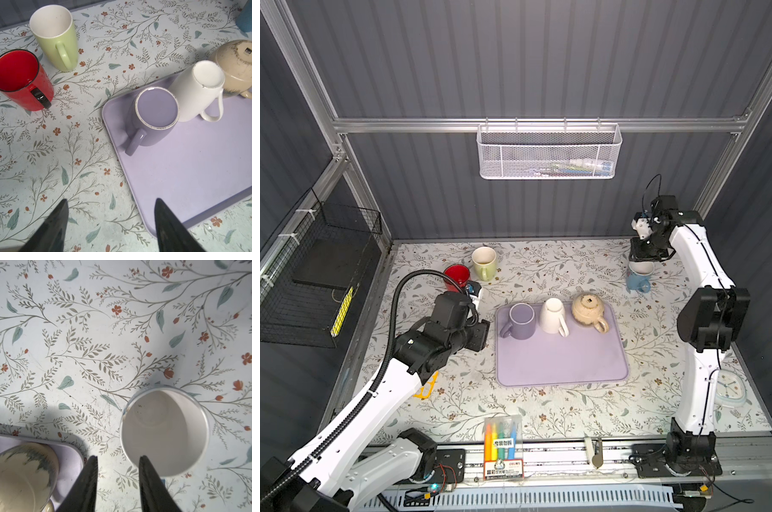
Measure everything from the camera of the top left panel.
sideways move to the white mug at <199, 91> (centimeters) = right: 14.7
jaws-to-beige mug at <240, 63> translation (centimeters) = right: 24.0, then up: 6.8, then forward: 21.4
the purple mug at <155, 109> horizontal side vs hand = right
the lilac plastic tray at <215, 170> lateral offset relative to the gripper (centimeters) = right: 21.1
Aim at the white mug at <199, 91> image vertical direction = up
